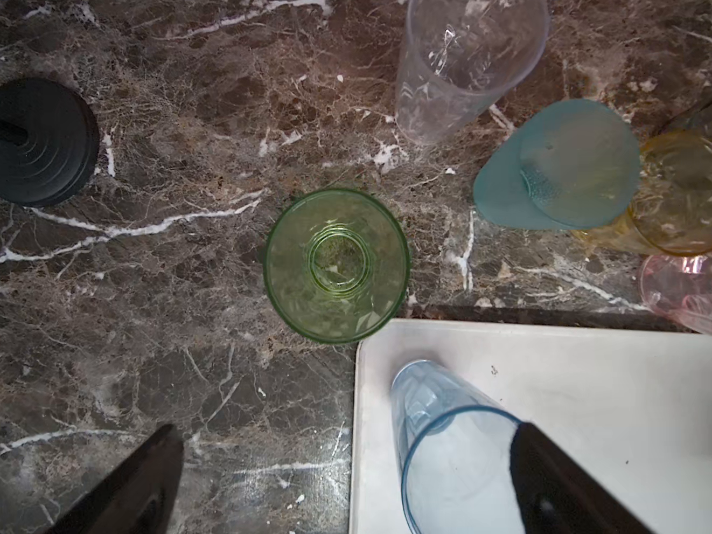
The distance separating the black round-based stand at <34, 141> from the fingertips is 38.7cm.
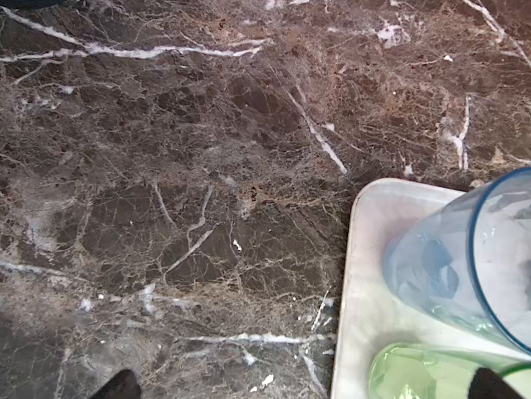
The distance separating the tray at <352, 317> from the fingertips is 19.4cm.
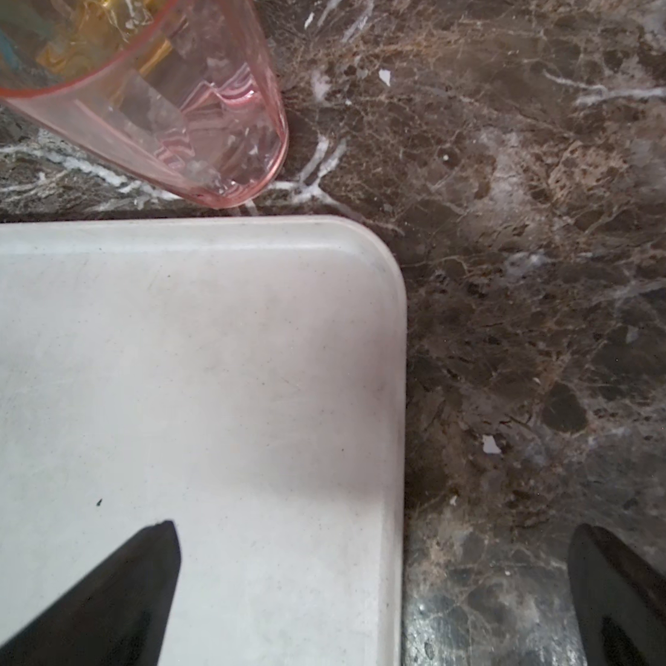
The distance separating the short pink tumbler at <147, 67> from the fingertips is 12.3cm.
